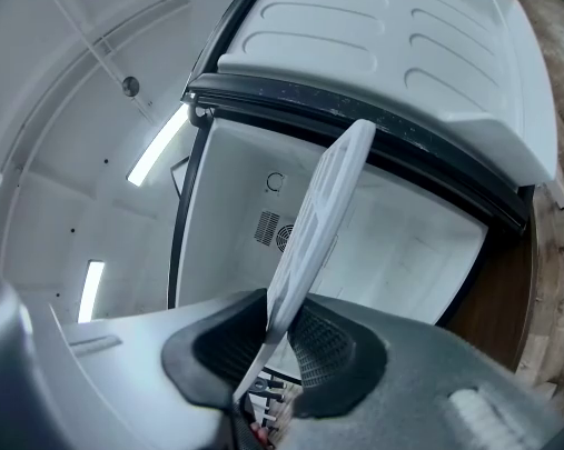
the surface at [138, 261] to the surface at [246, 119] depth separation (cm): 243
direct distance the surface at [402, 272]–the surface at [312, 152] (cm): 35
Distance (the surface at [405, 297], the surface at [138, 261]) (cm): 383
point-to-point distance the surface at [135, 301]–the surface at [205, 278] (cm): 418
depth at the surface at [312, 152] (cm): 18
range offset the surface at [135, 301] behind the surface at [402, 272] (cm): 245
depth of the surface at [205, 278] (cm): 34
